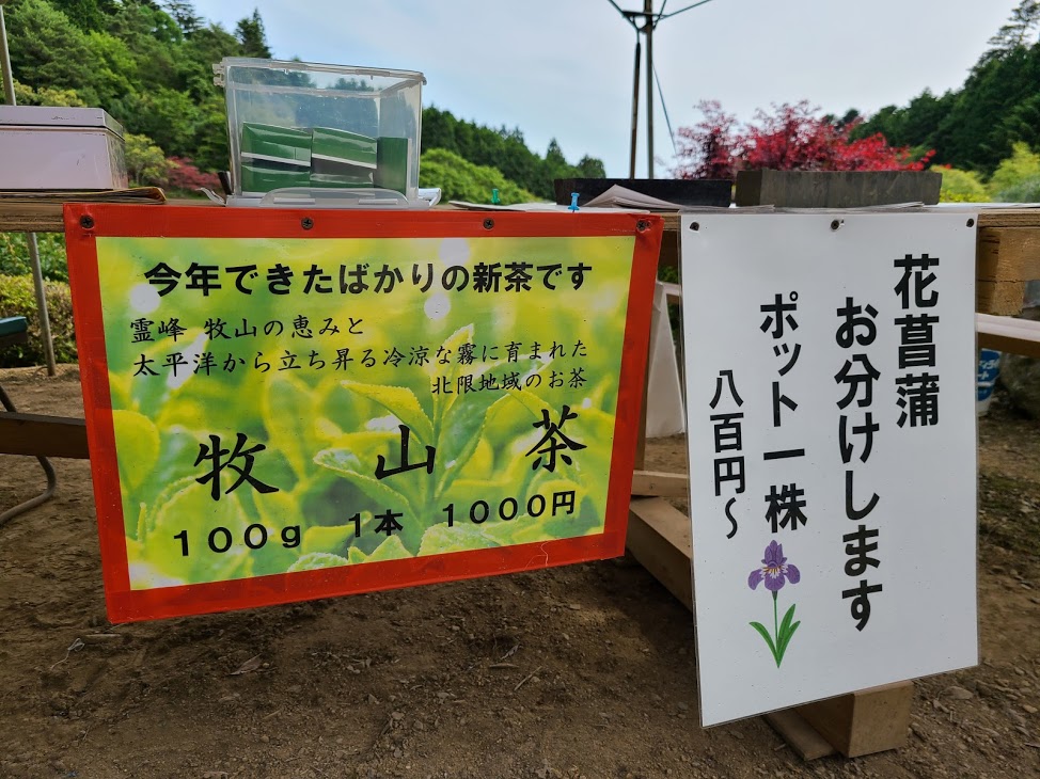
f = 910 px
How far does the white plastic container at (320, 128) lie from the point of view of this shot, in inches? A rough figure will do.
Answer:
30 in
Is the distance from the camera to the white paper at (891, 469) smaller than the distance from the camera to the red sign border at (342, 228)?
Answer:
no
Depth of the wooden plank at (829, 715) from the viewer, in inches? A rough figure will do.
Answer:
35 in
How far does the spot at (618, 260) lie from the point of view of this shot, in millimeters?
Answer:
762 mm
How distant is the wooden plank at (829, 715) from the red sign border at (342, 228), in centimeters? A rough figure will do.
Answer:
65 cm
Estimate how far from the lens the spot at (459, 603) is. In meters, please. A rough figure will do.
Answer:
1.14 m
